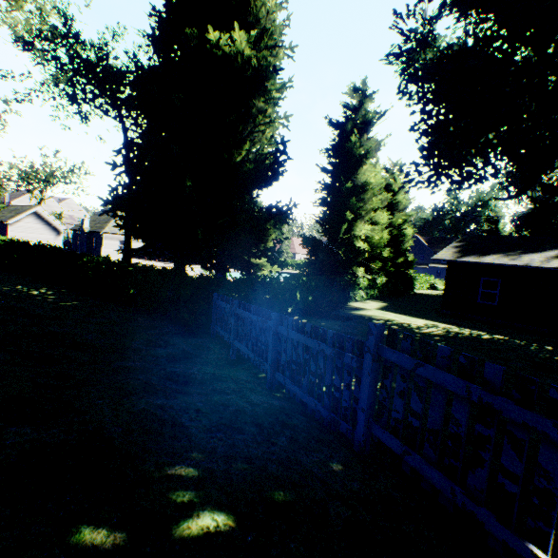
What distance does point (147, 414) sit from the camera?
11.2 feet

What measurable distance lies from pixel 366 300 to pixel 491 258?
8.37 metres

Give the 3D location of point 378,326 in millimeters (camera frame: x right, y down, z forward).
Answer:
(1020, 485, 3094)

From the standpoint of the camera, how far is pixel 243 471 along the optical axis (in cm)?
261

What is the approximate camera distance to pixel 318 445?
10.6ft

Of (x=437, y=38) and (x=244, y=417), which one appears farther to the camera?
(x=437, y=38)

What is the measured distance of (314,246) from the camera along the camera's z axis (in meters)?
23.7

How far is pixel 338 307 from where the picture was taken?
60.7 feet

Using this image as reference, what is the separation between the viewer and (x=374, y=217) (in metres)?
27.8

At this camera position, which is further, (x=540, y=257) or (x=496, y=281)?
(x=496, y=281)

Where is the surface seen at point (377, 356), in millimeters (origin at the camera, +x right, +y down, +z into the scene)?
(1023, 806, 3136)

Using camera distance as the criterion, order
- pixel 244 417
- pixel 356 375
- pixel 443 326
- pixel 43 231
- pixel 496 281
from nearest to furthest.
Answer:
pixel 356 375 → pixel 244 417 → pixel 443 326 → pixel 496 281 → pixel 43 231

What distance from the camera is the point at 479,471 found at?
2172 millimetres

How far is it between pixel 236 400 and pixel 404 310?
18033mm

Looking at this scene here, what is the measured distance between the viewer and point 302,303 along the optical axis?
1509cm

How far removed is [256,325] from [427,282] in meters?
39.1

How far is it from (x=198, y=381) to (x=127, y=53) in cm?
2489

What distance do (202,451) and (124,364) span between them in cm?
483

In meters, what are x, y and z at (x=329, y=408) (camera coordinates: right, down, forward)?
(0.64, 1.65, 3.89)

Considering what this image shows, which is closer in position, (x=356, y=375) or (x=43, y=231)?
(x=356, y=375)

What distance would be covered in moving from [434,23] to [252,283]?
16.1 m

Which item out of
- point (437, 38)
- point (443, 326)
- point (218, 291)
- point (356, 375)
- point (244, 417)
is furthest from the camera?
point (437, 38)

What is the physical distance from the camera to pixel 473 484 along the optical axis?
2.20m
